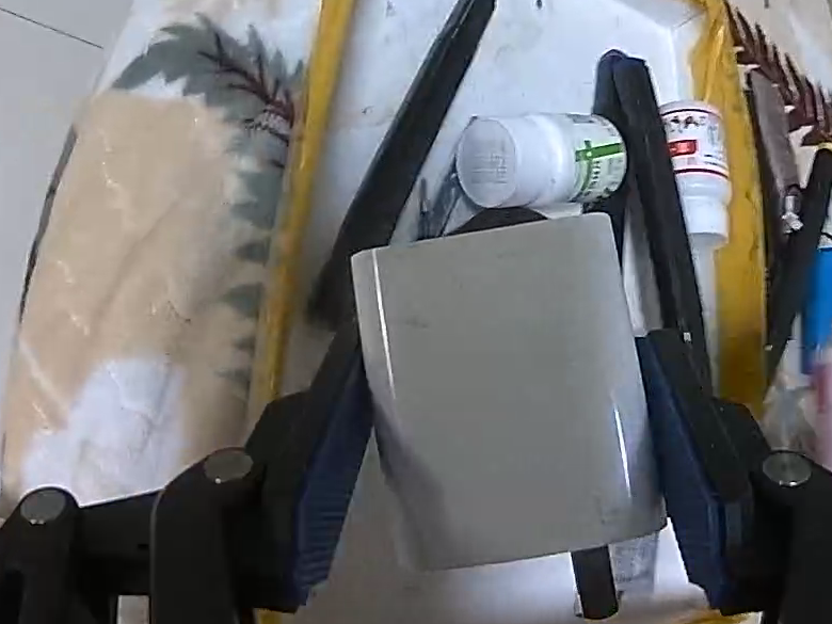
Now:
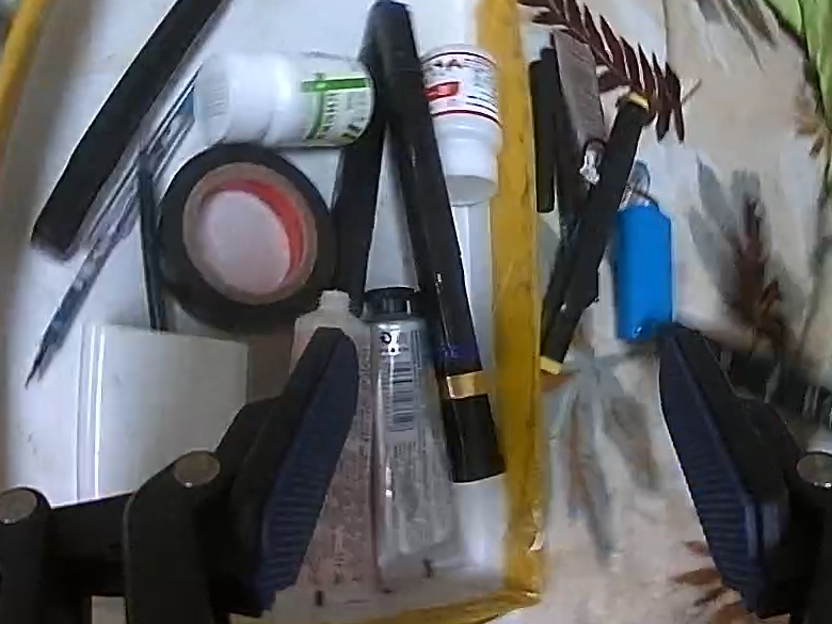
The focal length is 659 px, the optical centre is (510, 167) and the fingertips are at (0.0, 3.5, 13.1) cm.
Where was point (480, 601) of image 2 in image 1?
[704, 619]
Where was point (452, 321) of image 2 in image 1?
[700, 373]
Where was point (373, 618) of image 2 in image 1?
out of view
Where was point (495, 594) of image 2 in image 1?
[707, 614]
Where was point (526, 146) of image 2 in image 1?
[753, 202]
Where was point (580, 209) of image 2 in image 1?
[782, 253]
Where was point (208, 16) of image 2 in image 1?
[459, 68]
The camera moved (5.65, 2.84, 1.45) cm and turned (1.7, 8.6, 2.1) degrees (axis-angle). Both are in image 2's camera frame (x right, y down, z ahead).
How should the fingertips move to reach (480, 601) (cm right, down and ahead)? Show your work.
Same point in image 1: (704, 619)
Lens distortion: too large to triangulate
Estimated depth ≈ 18.7 cm
Right of the camera ≈ -1.0 cm
Down from the camera ≈ 14.6 cm
Offset = (right, down, depth) - fingertips = (-1.0, 14.6, 18.7) - (0.0, 3.5, 13.1) = (-1.0, 11.1, 5.6) cm
Between the fingers? no
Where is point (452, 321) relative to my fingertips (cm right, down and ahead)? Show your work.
Same point in image 1: (700, 373)
Lens distortion: too large to triangulate
Estimated depth ≈ 21.8 cm
Right of the camera = (x - centre x) × depth / focal length = (452 - 510) × 21.8 / 659 = -1.9 cm
Down from the camera = (y - centre y) × depth / focal length = (321 - 167) × 21.8 / 659 = 5.1 cm
Offset = (right, down, depth) - fingertips = (-1.9, 5.1, 21.8) - (0.0, 3.5, 13.1) = (-1.9, 1.6, 8.7) cm
Between the fingers? no
